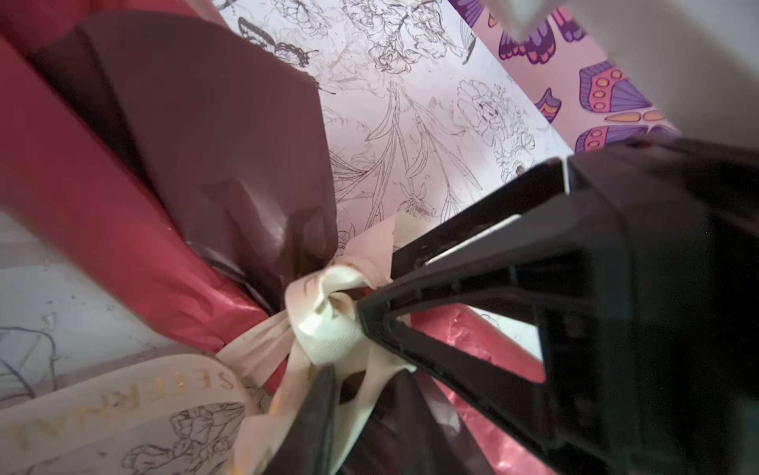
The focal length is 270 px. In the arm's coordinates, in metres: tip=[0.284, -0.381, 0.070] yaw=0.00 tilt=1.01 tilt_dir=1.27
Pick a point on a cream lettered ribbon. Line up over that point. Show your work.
Cream lettered ribbon: at (104, 406)
Spot straight below the gripper: (362, 386)
Offset right in the picture ≈ -0.085 m
Offset up in the picture ≈ -0.006 m
Picture right, in the arm's axes = (cos(yaw), sin(yaw)) = (cos(0.00), sin(0.00)) = (1.000, 0.000)
Picture up, in the arm's axes = (-sin(yaw), cos(yaw)) = (0.000, 1.000)
Move = offset right × picture right + offset up × picture up = -0.085 × (1.000, 0.000) + (-0.006) × (0.000, 1.000) = (-0.085, -0.006) m
New position = tip + move = (0.284, -0.381) + (-0.085, -0.006) = (0.199, -0.387) m
Length of the move = √((-0.085)² + (-0.006)²) = 0.085 m
Lined up already (within 0.02 m)? 0.085 ≥ 0.02, so no
